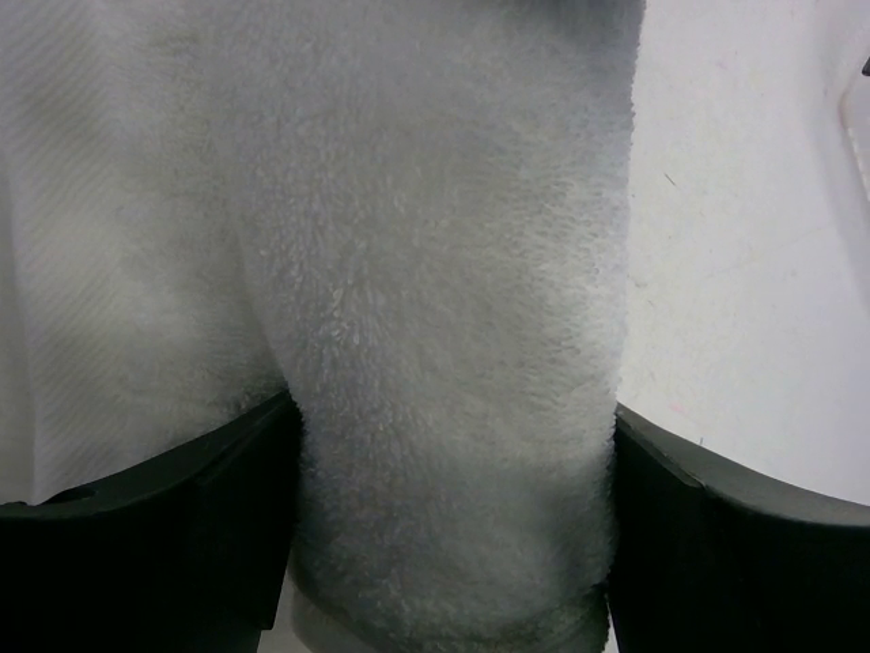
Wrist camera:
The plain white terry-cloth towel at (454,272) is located 5.5 centimetres from the end effector's fingertips.
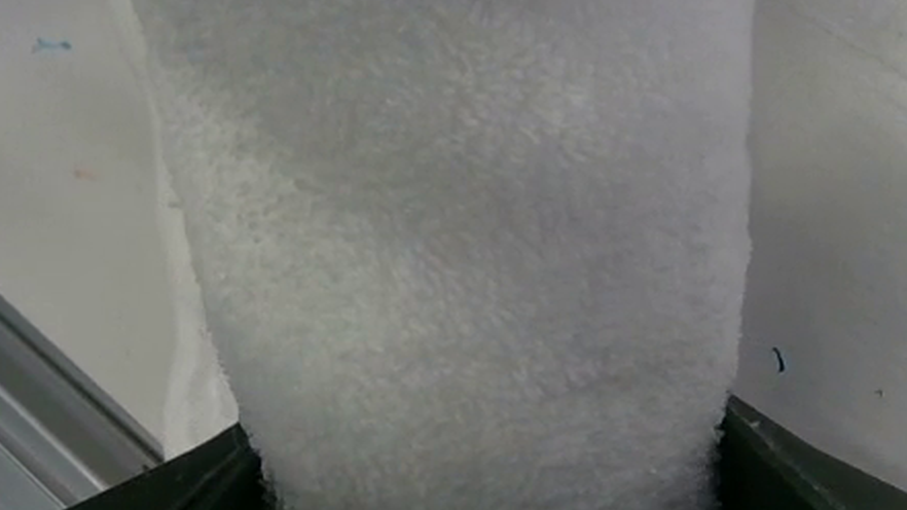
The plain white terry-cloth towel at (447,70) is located 7.2 centimetres from the end effector's fingertips.
